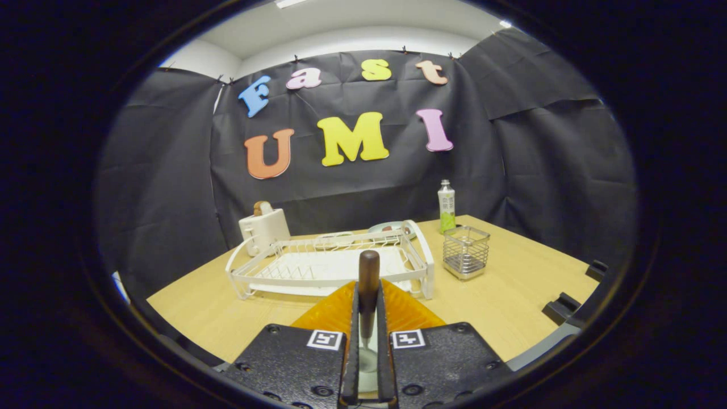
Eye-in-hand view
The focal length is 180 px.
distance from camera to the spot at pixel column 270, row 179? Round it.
About 86 centimetres.
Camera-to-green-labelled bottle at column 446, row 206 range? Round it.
The camera is 60 centimetres from the green-labelled bottle at column 446, row 206.
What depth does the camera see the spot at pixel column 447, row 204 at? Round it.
I'd estimate 59 centimetres.
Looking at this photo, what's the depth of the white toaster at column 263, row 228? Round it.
54 centimetres, roughly.
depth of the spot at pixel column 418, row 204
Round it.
Looks like 91 centimetres.
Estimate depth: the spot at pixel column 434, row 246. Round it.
About 54 centimetres.
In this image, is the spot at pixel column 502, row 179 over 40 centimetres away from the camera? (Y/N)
Y
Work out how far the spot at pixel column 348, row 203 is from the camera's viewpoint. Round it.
Approximately 91 centimetres.
